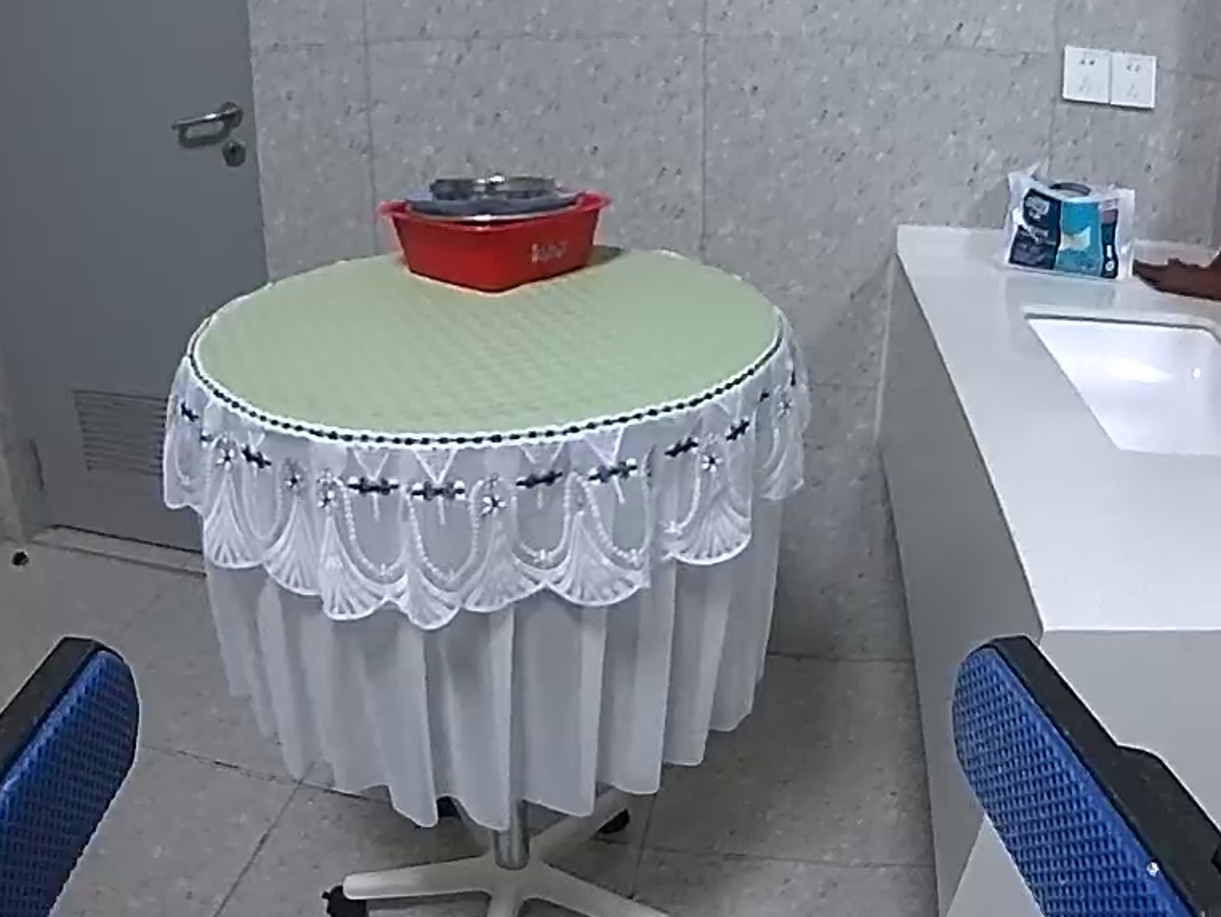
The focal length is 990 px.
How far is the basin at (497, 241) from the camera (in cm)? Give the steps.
Actual span ≈ 23.1 cm
Opposite edges: (390, 234), (596, 234)
Span in pixels = 596 − 390 = 206 px
Distance = focal length × actual span ÷ span in pixels = 990 × 23.1 ÷ 206 = 111.0 cm
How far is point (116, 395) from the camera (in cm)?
212.3
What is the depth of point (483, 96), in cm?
163.6
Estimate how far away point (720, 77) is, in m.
1.53
